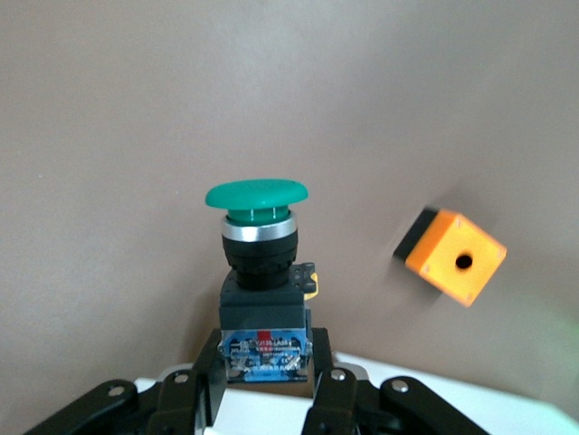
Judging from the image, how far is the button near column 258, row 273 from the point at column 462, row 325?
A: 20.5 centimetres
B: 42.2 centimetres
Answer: B
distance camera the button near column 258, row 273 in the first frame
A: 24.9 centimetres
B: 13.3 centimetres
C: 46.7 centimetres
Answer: B
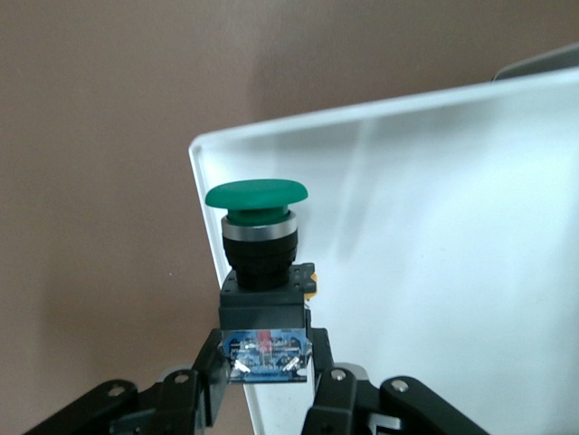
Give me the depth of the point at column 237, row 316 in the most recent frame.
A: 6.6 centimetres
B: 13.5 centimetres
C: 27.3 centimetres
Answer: B
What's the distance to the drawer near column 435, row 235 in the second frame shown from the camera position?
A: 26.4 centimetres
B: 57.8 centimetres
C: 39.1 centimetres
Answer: A
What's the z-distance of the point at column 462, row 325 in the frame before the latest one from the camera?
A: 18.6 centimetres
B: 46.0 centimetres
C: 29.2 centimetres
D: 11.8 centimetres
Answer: B
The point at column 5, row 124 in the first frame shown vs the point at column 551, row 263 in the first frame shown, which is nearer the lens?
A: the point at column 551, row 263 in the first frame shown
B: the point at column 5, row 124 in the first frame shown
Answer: B
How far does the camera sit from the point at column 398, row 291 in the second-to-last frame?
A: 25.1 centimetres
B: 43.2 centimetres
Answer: B
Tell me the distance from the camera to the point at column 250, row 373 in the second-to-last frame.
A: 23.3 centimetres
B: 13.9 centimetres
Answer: B
